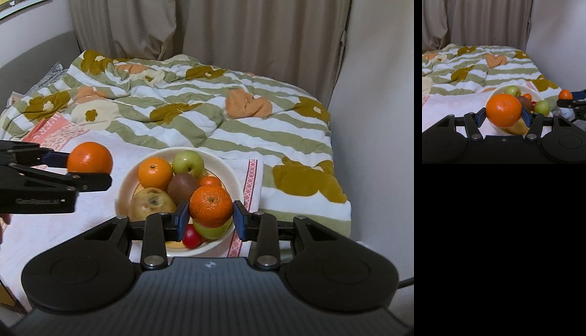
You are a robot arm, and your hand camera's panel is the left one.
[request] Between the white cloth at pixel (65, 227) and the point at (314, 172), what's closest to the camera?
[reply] The white cloth at pixel (65, 227) is in front.
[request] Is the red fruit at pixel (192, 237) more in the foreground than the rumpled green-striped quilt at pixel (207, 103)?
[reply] Yes.
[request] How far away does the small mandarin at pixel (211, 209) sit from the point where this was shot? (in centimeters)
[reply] The depth is 13 cm.
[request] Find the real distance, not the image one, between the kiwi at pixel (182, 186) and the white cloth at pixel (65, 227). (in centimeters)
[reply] Approximately 24 cm.
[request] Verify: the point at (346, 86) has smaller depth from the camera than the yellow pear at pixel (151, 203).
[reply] No.
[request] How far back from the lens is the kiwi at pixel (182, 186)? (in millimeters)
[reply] Looks like 275 mm.
